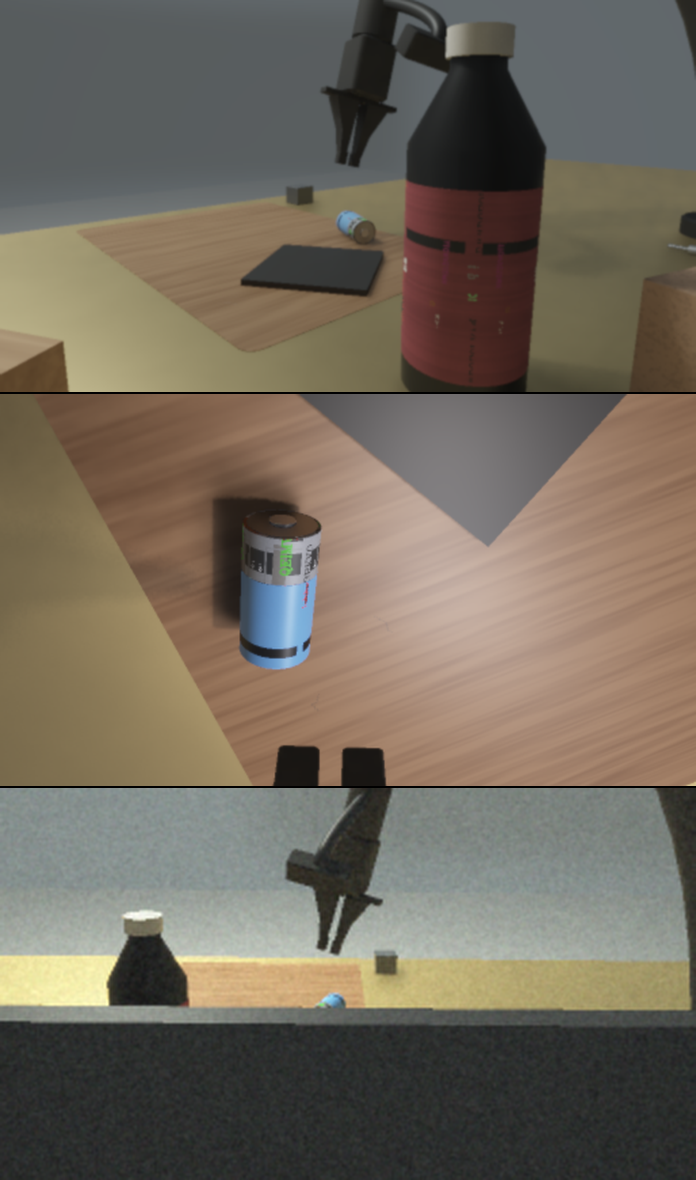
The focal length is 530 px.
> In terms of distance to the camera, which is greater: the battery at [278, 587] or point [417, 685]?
I think point [417, 685].
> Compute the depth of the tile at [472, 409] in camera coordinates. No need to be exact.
Maybe 0.18 m.
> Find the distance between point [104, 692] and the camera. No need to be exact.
0.20 m.
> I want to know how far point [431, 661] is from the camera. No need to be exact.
It's roughly 0.24 m from the lens.
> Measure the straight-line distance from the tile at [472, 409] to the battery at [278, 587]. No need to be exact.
Around 0.09 m.
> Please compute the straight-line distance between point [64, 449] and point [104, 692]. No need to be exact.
It comes to 0.10 m.
